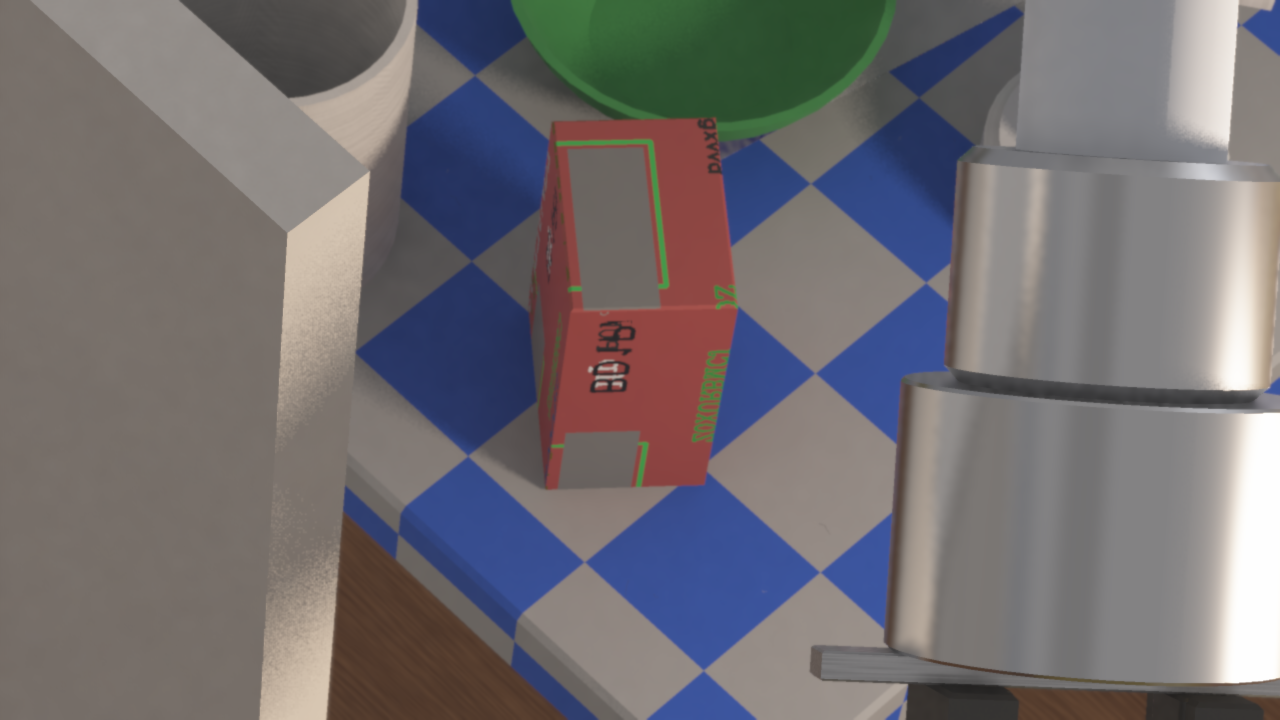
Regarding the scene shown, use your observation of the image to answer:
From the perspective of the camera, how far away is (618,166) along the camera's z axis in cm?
142.9

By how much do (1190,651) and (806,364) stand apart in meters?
0.512

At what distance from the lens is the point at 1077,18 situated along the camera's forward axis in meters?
1.017

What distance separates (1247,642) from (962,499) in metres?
0.062

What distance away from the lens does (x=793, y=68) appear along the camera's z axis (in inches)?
61.45

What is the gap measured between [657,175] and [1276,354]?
0.696 feet

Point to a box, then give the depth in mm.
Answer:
(631, 302), 1405 mm

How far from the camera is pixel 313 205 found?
925 mm

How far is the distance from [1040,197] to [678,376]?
43.2 cm

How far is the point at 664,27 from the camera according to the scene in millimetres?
1567

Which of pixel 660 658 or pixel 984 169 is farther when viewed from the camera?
pixel 660 658

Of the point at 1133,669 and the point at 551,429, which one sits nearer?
the point at 1133,669

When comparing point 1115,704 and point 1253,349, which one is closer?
point 1253,349

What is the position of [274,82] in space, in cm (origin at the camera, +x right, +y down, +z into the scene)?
(-10.7, -8.1, 153.4)

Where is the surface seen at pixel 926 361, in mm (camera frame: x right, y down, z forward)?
(83, 0, 1515)

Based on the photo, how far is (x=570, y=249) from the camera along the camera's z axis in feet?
4.635

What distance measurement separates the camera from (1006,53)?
5.178 feet

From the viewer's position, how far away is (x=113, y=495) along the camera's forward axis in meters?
1.056
